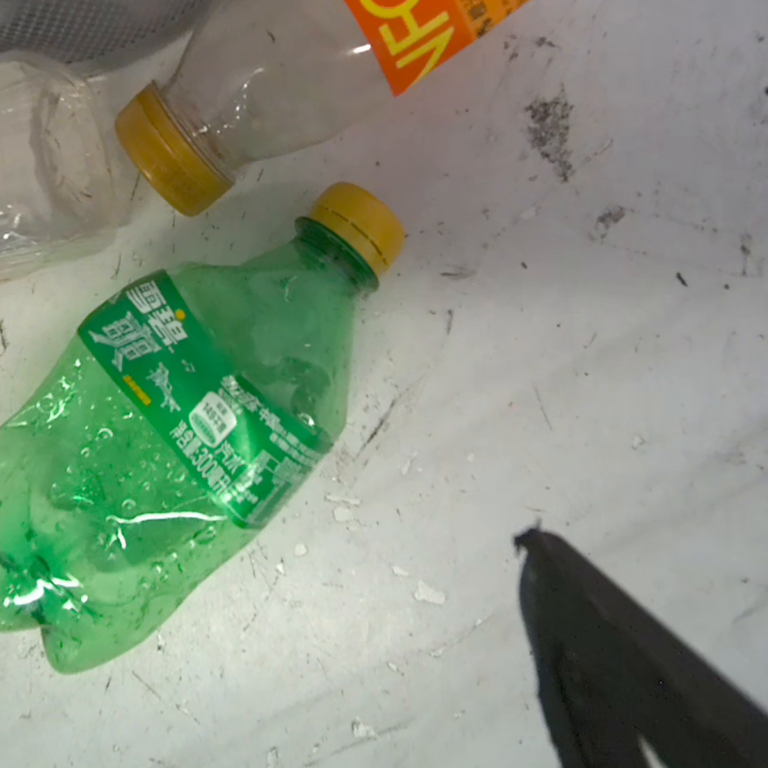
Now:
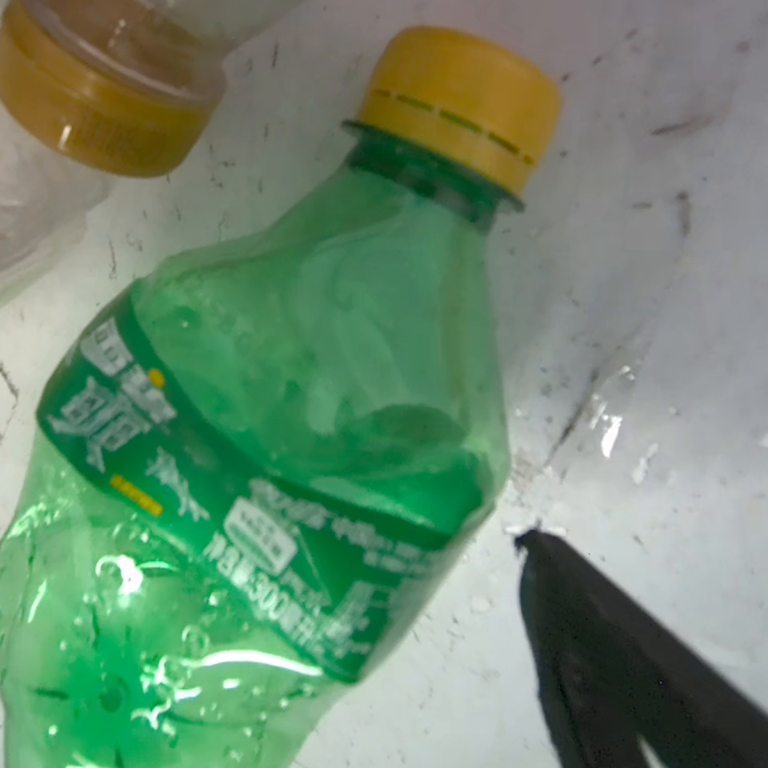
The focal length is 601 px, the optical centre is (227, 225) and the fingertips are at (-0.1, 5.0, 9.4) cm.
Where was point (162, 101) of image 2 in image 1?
[213, 173]
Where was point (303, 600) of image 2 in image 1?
[227, 463]
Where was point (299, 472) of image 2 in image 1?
[252, 378]
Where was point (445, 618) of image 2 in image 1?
[276, 559]
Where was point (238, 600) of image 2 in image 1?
[181, 467]
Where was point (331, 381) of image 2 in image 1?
[277, 338]
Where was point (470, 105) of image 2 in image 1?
[366, 225]
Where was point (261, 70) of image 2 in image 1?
[249, 181]
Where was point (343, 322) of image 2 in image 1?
[288, 310]
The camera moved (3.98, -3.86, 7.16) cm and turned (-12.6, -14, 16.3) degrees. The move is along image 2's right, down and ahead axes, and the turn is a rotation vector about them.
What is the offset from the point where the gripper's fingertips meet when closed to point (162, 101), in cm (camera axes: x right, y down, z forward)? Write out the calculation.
Same point in image 1: (213, 173)
Lens distortion: small
With the camera's turn undone = (213, 173) rotated by (12.6, 14, -16.3) degrees = (328, 18)
Shift in x = 328 − 162 = 166 px
Pixels from centre = 328 − 227 = 101 px
Depth = (focal length × move right − pixels from centre × move ahead) ÷ shift = (601 × 3.98 − 101 × 7.16) ÷ 166 = (2391.98 − 723.16) ÷ 166 = 1668.82 ÷ 166 = 10.1 cm
Right of the camera ≈ -1.1 cm
Down from the camera ≈ -1.9 cm
From the fingertips = (right, down, depth) − fingertips = (-1.1, -1.9, 10.1) − (-0.1, 5.0, 9.4) = (-1.0, -6.9, 0.7) cm
Between the fingers? no
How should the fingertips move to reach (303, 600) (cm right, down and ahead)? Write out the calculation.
Same point in image 1: (227, 463)
Lens distortion: small
With the camera's turn undone = (227, 463) rotated by (12.6, 14, -16.3) degrees = (419, 298)
Shift in y = 298 − 600 = -302 px
Pixels from centre = 298 − 225 = 73 px
Depth = (focal length × move down − pixels from centre × move ahead) ÷ shift = (601 × (-3.86) − 73 × 7.16) ÷ (-302) = (-2319.86 − 522.68) ÷ (-302) = -2842.54 ÷ (-302) = 9.4 cm
Right of the camera ≈ 1.2 cm
Down from the camera ≈ 5.5 cm
From the fingertips = (right, down, depth) − fingertips = (1.2, 5.5, 9.4) − (-0.1, 5.0, 9.4) = (1.3, 0.5, 0.0) cm
Between the fingers? yes
